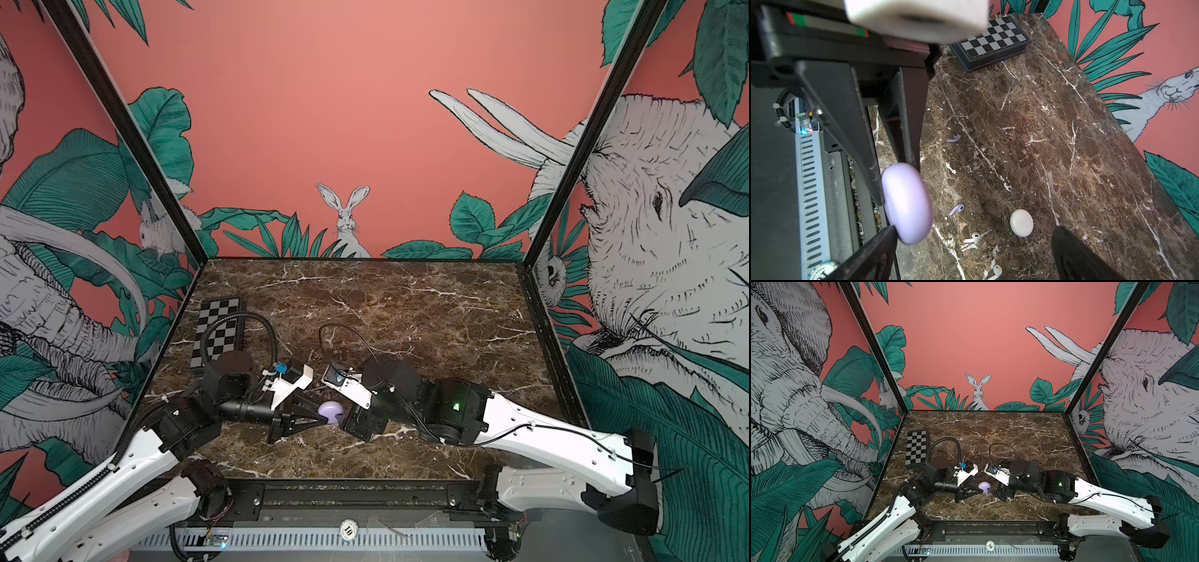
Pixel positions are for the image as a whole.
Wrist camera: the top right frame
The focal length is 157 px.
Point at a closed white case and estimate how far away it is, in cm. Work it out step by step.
Position in the image: (1022, 222)
Edge pixels: (1011, 228), (1032, 217)
Span in the image = √((1032 - 1011)² + (228 - 217)²) = 24 px
True span ≈ 5.1 cm
Distance from the camera = focal length · true span / span in the image = 157 · 5.1 / 24 = 33.4 cm
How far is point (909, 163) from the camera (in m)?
0.112
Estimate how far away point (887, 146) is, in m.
0.343
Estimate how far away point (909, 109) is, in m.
0.105
